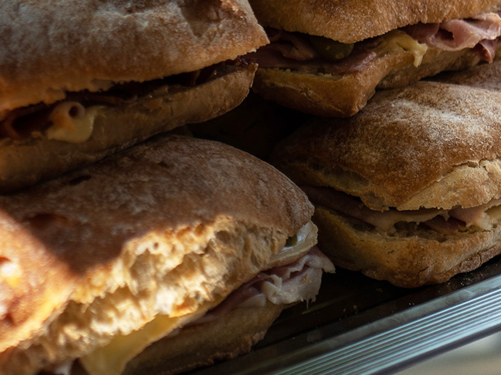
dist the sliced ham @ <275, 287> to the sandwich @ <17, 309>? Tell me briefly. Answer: The distance of the sliced ham @ <275, 287> from the sandwich @ <17, 309> is about 96 mm.
